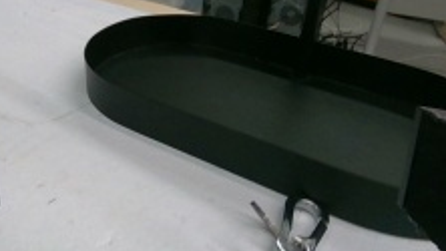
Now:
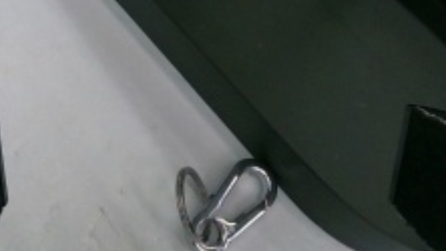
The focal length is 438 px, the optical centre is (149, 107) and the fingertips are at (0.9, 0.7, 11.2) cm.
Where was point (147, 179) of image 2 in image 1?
[224, 233]
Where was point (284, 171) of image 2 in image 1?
[323, 199]
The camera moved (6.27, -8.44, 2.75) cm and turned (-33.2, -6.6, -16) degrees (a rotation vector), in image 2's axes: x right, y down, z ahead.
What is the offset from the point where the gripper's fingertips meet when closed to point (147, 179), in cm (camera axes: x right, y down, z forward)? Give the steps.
In image 1: (224, 233)
Lens distortion: small
Corrected for the turn = (224, 233) rotated by (33.2, 6.6, 16) degrees = (275, -1)
Parallax in y = -1 - 179 = -180 px
Pixels from centre = -1 - 107 = -108 px
Depth = (focal length * move down - pixels from centre * move ahead) / parallax = (438 * (-8.44) - (-108) * 2.75) / (-180) = (-3696.72 - (-297)) / (-180) = -3399.72 / (-180) = 18.9 cm
Right of the camera = (x - centre x) * depth / focal length = (147 - 149) * 18.9 / 438 = -0.1 cm
Down from the camera = (y - centre y) * depth / focal length = (179 - 107) * 18.9 / 438 = 3.1 cm
From the fingertips = (right, down, depth) - fingertips = (-0.1, 3.1, 18.9) - (0.9, 0.7, 11.2) = (-1.0, 2.4, 7.7) cm
Would the fingertips close on that exact spot? no
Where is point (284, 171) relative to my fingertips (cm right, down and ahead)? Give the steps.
In image 1: (323, 199)
Lens distortion: small
Corrected for the turn = (323, 199) rotated by (33.2, 6.6, 16) degrees = (391, -5)
Parallax in y = -5 - 171 = -176 px
Pixels from centre = -5 - 107 = -112 px
Depth = (focal length * move down - pixels from centre * move ahead) / parallax = (438 * (-8.44) - (-112) * 2.75) / (-176) = (-3696.72 - (-308)) / (-176) = -3388.72 / (-176) = 19.3 cm
Right of the camera = (x - centre x) * depth / focal length = (284 - 149) * 19.3 / 438 = 5.9 cm
Down from the camera = (y - centre y) * depth / focal length = (171 - 107) * 19.3 / 438 = 2.8 cm
From the fingertips = (right, down, depth) - fingertips = (5.9, 2.8, 19.3) - (0.9, 0.7, 11.2) = (5.0, 2.1, 8.1) cm
Would the fingertips close on that exact spot? no
